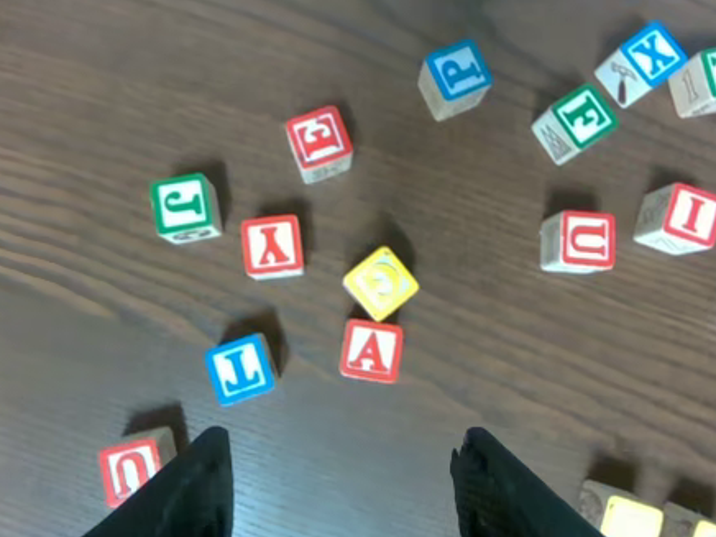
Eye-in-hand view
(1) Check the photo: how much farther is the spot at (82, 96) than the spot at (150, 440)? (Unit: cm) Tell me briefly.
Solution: Roughly 5 centimetres.
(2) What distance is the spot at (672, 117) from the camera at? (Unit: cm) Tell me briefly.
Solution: About 34 centimetres from the camera.
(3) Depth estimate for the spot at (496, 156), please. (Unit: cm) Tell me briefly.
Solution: It's 33 centimetres away.
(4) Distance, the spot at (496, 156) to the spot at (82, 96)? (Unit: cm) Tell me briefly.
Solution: Around 25 centimetres, point to point.
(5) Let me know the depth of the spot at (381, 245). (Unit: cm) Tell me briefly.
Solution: Depth: 32 centimetres.
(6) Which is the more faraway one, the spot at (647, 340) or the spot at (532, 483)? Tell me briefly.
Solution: The farther one is the spot at (647, 340).
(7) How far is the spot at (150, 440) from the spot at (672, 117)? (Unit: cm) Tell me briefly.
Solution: 36 centimetres
